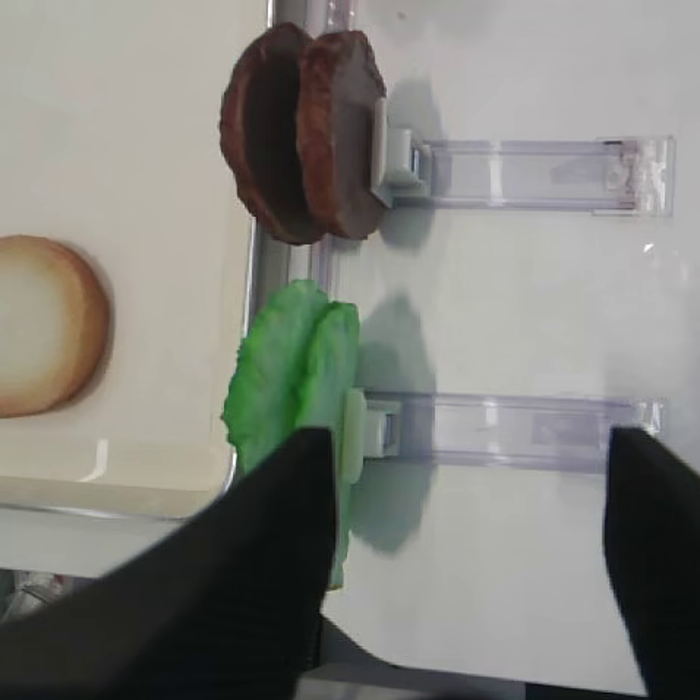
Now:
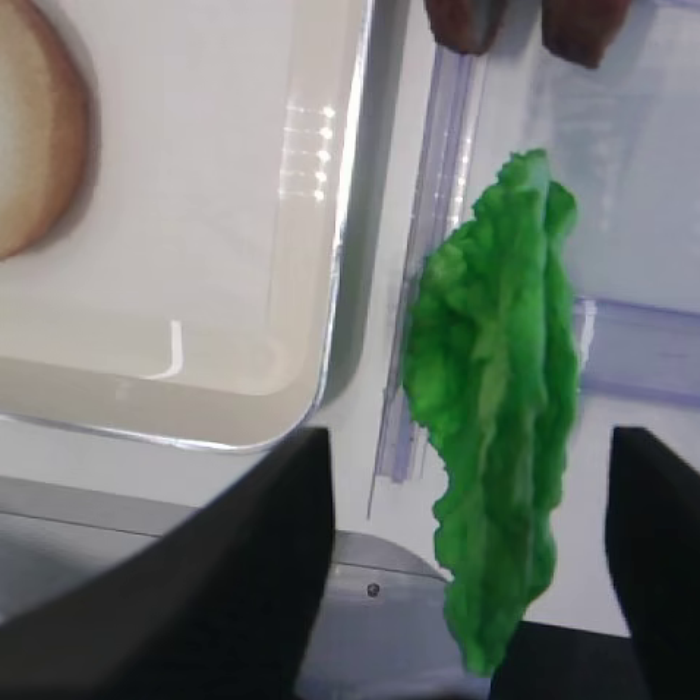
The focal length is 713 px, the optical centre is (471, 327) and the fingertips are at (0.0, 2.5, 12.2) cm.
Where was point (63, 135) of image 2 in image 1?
[89, 328]
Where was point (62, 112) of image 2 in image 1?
[89, 314]
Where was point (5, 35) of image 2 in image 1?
[61, 275]
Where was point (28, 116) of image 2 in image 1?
[68, 319]
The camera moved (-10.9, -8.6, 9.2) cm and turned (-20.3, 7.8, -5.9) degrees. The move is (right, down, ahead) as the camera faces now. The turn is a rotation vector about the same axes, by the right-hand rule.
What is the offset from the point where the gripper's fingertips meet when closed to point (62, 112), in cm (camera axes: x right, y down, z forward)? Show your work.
Match in image 1: (89, 314)
Lens distortion: small
With the camera's turn undone = (89, 314) rotated by (20.3, -7.8, 5.9) degrees = (-71, -20)
Shift in x = -71 − 62 = -133 px
Pixels from centre = -71 − 471 = -542 px
Depth = (focal length × move right − pixels from centre × move ahead) ÷ shift = (713 × (-10.9) − (-542) × 9.2) ÷ (-133) = (-7771.7 − (-4986.4)) ÷ (-133) = -2785.3 ÷ (-133) = 20.9 cm
Right of the camera = (x − centre x) × depth ÷ focal length = (62 − 471) × 20.9 ÷ 713 = -12.0 cm
Down from the camera = (y − centre y) × depth ÷ focal length = (112 − 327) × 20.9 ÷ 713 = -6.3 cm
From the fingertips = (right, down, depth) − fingertips = (-12.0, -6.3, 20.9) − (0.0, 2.5, 12.2) = (-12.0, -8.8, 8.7) cm
Would closing now pinch that exact spot? no
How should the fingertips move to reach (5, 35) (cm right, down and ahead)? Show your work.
Match in image 1: (61, 275)
Lens distortion: small
With the camera's turn undone = (61, 275) rotated by (20.3, -7.8, 5.9) degrees = (-115, -78)
Shift in x = -115 − 5 = -120 px
Pixels from centre = -115 − 471 = -586 px
Depth = (focal length × move right − pixels from centre × move ahead) ÷ shift = (713 × (-10.9) − (-586) × 9.2) ÷ (-120) = (-7771.7 − (-5391.2)) ÷ (-120) = -2380.5 ÷ (-120) = 19.8 cm
Right of the camera = (x − centre x) × depth ÷ focal length = (5 − 471) × 19.8 ÷ 713 = -12.9 cm
Down from the camera = (y − centre y) × depth ÷ focal length = (35 − 327) × 19.8 ÷ 713 = -8.1 cm
From the fingertips = (right, down, depth) − fingertips = (-12.9, -8.1, 19.8) − (0.0, 2.5, 12.2) = (-12.9, -10.6, 7.6) cm
Would closing now pinch that exact spot? no
